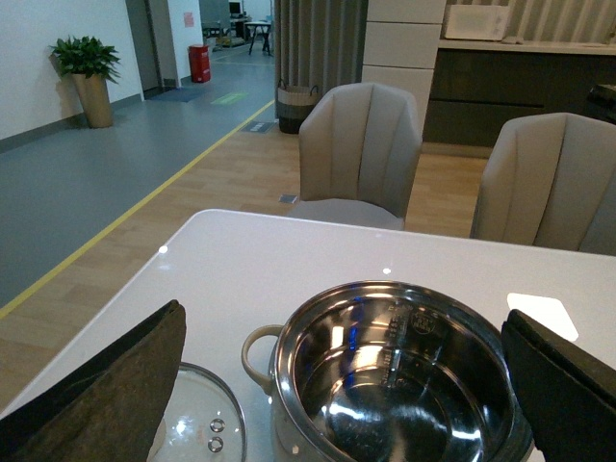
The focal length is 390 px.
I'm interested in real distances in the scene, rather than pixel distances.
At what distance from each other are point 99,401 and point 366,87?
1333 millimetres

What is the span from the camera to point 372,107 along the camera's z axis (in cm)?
128.0

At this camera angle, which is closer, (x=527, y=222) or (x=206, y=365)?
(x=206, y=365)

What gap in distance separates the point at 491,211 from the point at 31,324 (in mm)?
1762

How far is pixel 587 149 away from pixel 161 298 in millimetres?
1052

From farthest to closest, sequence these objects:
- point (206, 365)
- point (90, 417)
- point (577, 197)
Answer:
1. point (577, 197)
2. point (206, 365)
3. point (90, 417)

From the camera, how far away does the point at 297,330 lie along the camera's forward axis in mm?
395

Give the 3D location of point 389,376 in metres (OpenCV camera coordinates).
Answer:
(0.097, 0.166, 0.456)

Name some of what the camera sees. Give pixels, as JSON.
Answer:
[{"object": "glass lid", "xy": [197, 427]}]

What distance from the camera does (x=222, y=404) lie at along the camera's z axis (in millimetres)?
461

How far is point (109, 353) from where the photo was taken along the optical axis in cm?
7.6

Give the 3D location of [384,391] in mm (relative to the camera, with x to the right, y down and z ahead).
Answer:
(90, 181, 448)

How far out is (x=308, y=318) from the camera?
0.411 metres

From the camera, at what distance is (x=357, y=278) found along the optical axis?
0.700m

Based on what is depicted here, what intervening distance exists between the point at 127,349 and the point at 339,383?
0.407m

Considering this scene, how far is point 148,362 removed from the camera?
8.0cm

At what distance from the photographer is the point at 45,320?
157.9 cm

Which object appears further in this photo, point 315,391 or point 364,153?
point 364,153
